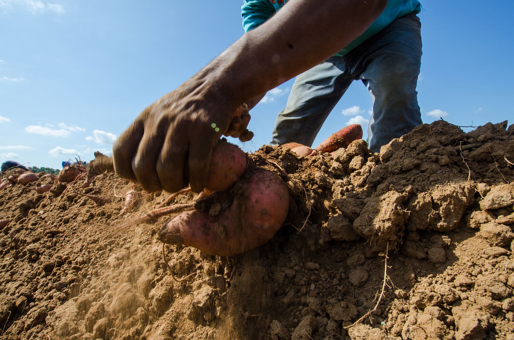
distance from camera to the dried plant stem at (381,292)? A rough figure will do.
0.36 m, roughly.
